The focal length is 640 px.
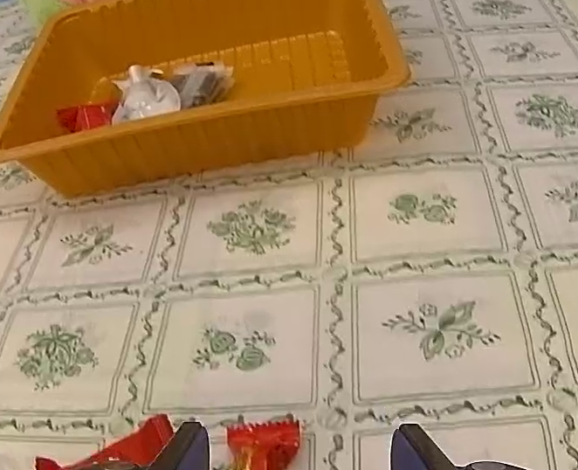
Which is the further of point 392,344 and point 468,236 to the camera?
point 468,236

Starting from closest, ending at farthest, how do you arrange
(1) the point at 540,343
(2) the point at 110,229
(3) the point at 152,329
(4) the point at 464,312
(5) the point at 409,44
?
(1) the point at 540,343
(4) the point at 464,312
(3) the point at 152,329
(2) the point at 110,229
(5) the point at 409,44

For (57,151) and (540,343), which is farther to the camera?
(57,151)

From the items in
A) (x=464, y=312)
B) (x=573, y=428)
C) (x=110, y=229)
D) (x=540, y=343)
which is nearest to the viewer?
(x=573, y=428)

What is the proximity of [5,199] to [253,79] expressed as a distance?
20.9 centimetres

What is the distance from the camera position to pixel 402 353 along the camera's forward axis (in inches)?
11.58

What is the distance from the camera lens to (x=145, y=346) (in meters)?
0.33

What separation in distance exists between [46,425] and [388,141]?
26.8 cm

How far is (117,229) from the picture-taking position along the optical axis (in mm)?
401

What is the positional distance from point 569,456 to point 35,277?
1.029ft

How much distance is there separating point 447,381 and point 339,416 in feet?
0.17

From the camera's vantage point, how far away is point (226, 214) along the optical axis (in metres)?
0.39

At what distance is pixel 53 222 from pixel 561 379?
0.33m

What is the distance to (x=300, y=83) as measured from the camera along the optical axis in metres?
0.48

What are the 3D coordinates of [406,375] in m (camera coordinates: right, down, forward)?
(0.053, 0.063, 0.286)

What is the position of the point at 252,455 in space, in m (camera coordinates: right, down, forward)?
(-0.015, 0.088, 0.251)

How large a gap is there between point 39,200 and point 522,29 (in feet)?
1.32

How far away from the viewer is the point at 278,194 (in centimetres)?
39.6

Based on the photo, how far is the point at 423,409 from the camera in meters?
0.27

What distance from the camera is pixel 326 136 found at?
40.4 centimetres

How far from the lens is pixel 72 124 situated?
468mm

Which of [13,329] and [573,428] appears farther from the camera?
[13,329]

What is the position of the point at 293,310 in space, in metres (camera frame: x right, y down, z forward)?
(0.002, 0.038, 0.326)
